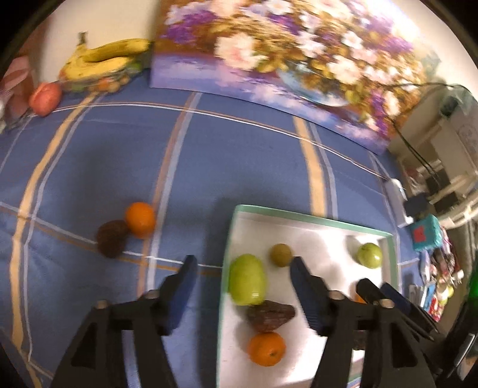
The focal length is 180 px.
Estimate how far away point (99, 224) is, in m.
0.159
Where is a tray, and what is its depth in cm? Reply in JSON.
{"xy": [327, 244], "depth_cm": 23.0}
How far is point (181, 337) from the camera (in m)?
0.144
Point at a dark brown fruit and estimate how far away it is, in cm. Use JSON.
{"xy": [266, 317], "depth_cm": 14.8}
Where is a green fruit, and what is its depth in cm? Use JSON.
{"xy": [248, 282], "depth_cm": 14.8}
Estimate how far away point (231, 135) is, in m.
0.254
